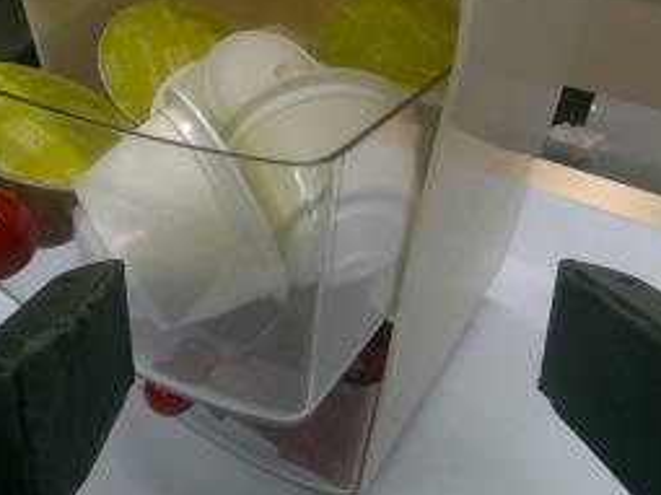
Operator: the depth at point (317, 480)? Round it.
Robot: 0.19 m
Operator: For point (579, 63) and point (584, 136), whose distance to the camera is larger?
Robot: point (584, 136)
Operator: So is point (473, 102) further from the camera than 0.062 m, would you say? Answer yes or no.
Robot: yes
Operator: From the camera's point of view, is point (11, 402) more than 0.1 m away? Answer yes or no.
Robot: no
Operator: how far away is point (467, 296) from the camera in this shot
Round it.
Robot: 0.22 m
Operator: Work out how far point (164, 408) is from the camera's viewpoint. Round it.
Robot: 0.17 m
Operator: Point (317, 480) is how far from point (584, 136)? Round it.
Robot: 2.03 m
